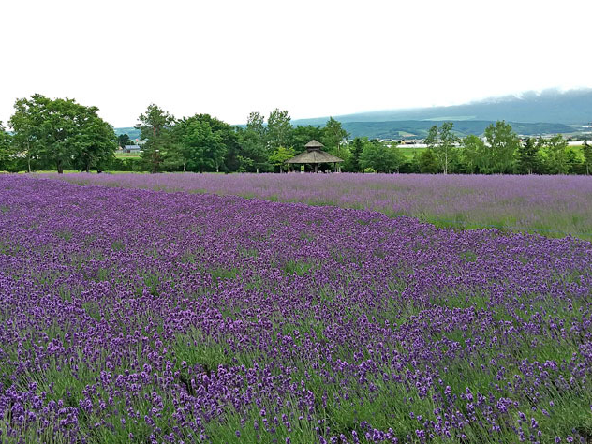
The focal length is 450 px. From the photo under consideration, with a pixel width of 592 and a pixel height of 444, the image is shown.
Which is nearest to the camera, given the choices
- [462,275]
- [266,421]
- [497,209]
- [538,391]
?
[266,421]

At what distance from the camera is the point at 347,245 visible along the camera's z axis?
17.9ft

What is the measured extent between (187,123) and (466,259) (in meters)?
54.4

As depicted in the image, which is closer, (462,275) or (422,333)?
(422,333)

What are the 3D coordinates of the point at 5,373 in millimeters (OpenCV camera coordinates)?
(-1590, 830, 2314)

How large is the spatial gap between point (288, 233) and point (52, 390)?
4.35 meters

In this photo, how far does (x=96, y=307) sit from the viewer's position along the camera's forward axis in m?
3.24

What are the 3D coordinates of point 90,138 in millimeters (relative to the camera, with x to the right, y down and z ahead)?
(-19274, -7873, 40306)

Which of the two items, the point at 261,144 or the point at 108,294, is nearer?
the point at 108,294

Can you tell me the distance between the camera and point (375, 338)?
2.76 metres

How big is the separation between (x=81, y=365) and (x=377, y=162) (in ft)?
179

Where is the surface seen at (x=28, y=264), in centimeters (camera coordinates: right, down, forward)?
(-264, 42, 419)

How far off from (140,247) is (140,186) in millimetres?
11428

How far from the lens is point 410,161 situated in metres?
60.4

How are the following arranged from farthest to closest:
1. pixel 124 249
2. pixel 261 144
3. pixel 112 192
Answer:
pixel 261 144
pixel 112 192
pixel 124 249

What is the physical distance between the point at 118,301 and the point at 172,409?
1.38 m

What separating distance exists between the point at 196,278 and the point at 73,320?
1240 millimetres

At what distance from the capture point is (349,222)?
742cm

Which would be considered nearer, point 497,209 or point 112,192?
point 497,209

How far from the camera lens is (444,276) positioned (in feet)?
13.5

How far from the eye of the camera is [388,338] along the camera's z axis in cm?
279

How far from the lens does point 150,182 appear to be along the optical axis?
17597mm

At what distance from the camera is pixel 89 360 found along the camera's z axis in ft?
7.74
